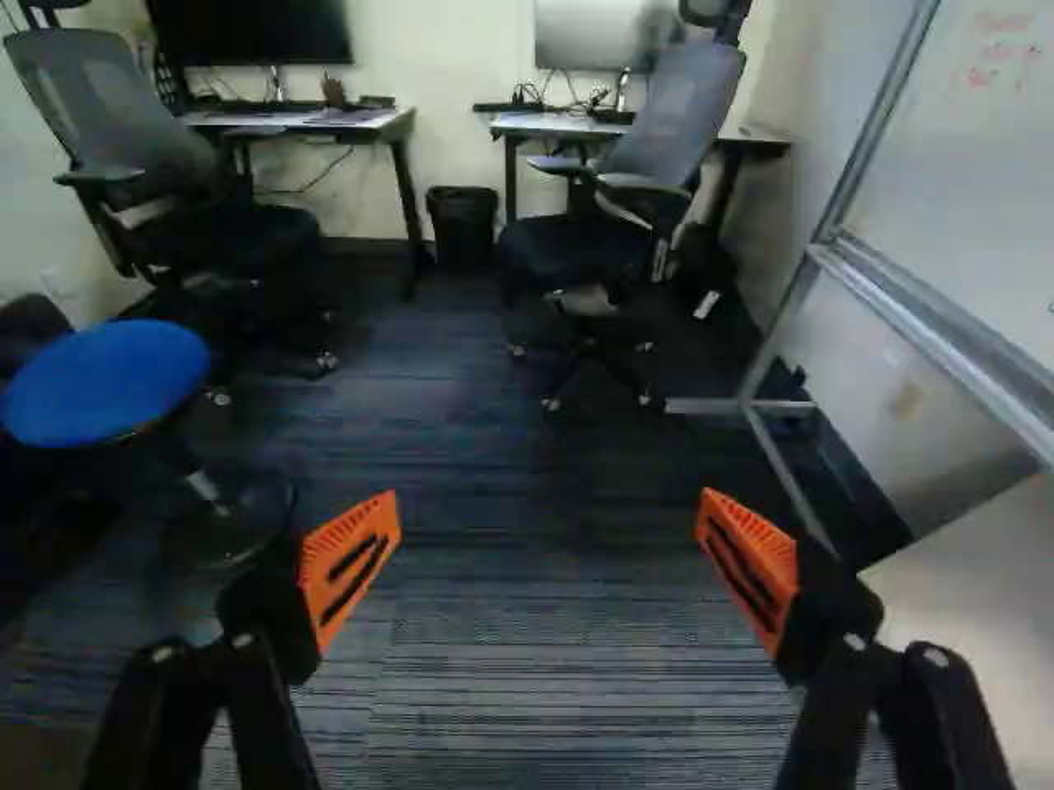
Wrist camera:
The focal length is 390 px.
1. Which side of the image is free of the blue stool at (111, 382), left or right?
right
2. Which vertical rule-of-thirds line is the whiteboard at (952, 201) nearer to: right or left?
right
